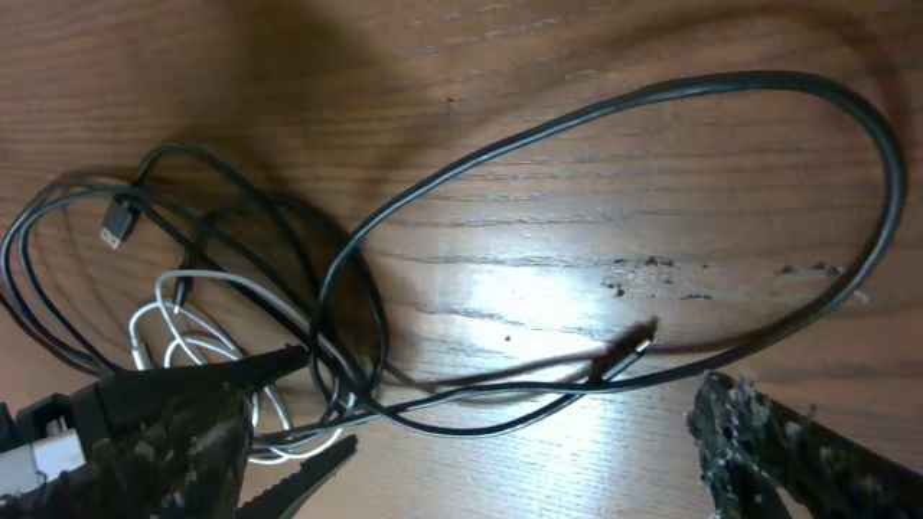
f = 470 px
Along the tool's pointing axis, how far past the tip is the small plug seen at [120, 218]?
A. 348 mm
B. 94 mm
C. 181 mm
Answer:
C.
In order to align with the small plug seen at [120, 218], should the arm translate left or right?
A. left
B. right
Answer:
A.
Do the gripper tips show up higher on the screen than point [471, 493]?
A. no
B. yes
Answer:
B.
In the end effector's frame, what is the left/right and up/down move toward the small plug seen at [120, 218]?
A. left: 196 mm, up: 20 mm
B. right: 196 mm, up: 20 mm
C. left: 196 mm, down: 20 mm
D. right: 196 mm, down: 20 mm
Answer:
C.
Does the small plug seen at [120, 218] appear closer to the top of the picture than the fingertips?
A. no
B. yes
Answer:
B.
